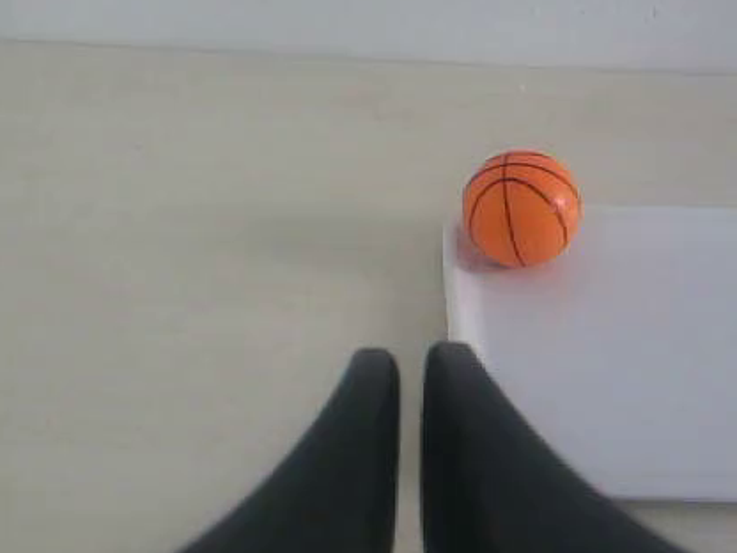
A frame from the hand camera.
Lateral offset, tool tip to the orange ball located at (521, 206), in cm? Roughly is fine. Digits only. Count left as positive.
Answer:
-5
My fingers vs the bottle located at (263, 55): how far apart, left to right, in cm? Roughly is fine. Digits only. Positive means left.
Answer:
not visible
